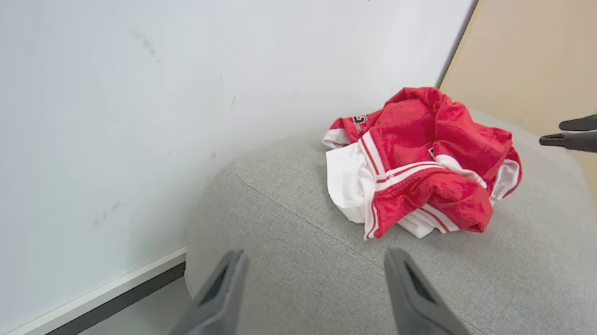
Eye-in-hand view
If the camera had to face the clothing squarely, which way would it rotate, left or right?
Right
Scanning this image left to right, as in English, would you reach the clothing after or before the centre?
After
